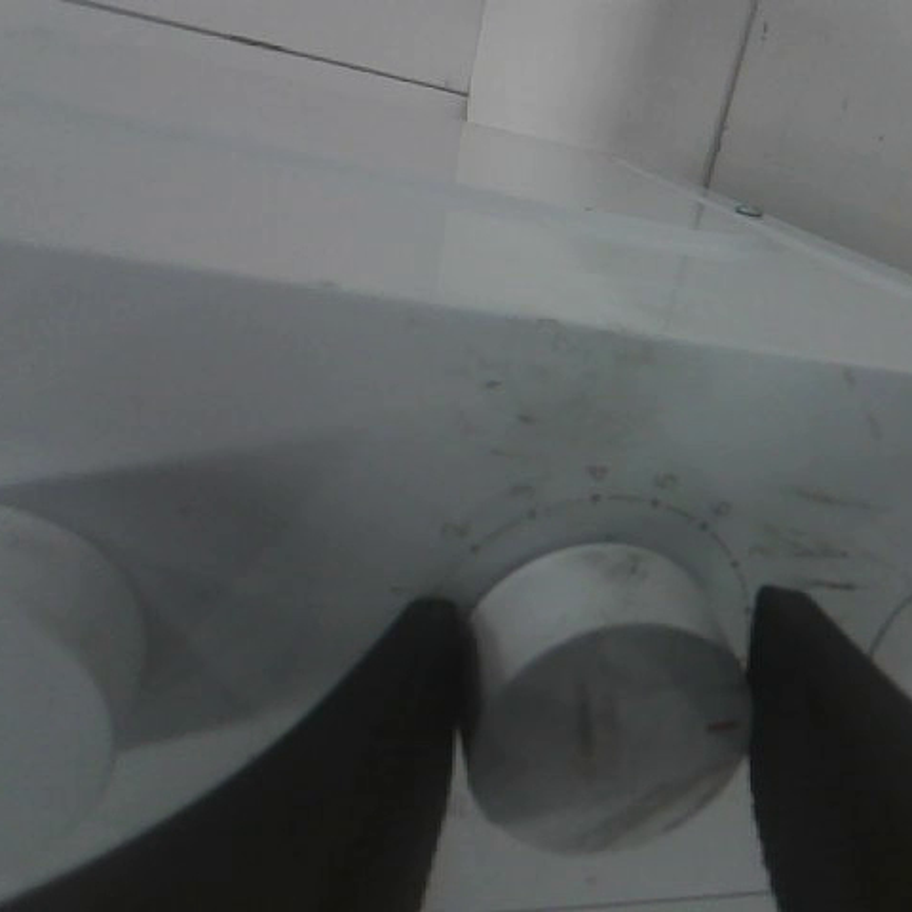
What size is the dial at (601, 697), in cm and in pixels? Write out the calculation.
True size ≈ 3.6 cm
Edges: (577, 547), (625, 847)
Size in the image = √((625 − 577)² + (847 − 547)²) = 304 px
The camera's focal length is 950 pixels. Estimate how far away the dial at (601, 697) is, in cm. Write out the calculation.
Depth = focal length × true size / size in the image = 950 × 3.6 / 304 = 11.2 cm
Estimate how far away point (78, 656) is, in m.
0.10
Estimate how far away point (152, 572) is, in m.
0.11
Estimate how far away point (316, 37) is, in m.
0.81
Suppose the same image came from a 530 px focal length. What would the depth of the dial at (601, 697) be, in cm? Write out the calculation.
Depth = focal length × true size / size in the image = 530 × 3.6 / 304 = 6.3 cm
